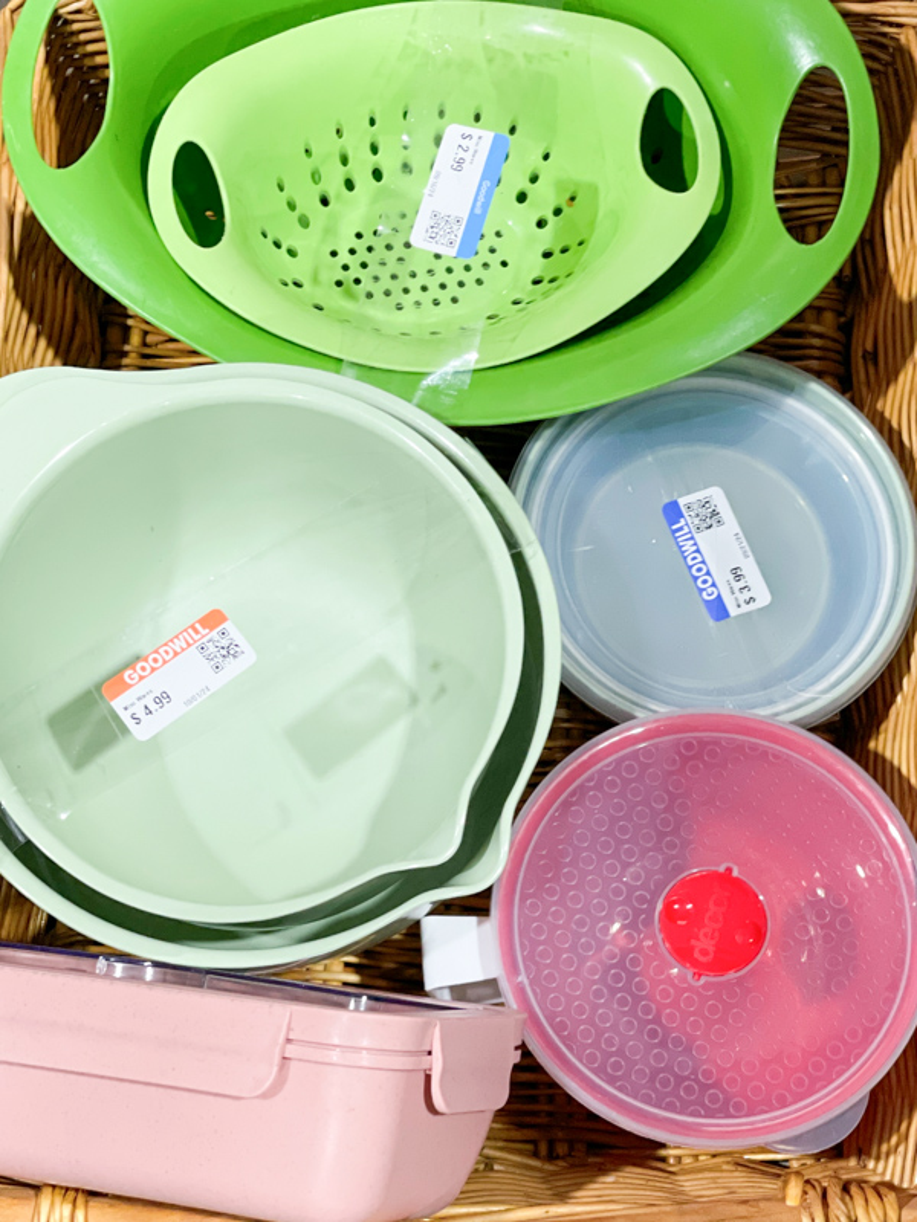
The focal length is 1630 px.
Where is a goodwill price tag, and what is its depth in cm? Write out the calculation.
Location: (178, 674)
Edges: (118, 715), (240, 633)
Span in the image = sqrt((240 - 118)^2 + (715 - 633)^2) = 147 px
Real span ≈ 5.7 cm
Depth = focal length * real span / span in the image = 1630 * 5.7 / 147 = 63.2 cm
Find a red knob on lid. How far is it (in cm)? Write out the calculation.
Location: (712, 923)
Edges: (671, 886), (755, 958)
Span in the image = sqrt((755 - 671)^2 + (958 - 886)^2) = 111 px
Real span ≈ 4.0 cm
Depth = focal length * real span / span in the image = 1630 * 4.0 / 111 = 58.7 cm
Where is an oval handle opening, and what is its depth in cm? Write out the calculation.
Location: (668, 142)
Edges: (661, 89), (676, 193)
Span in the image = sqrt((676 - 661)^2 + (193 - 89)^2) = 105 px
Real span ≈ 4.2 cm
Depth = focal length * real span / span in the image = 1630 * 4.2 / 105 = 65.2 cm
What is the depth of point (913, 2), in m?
0.649
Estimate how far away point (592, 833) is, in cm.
61.3
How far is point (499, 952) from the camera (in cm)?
59.9
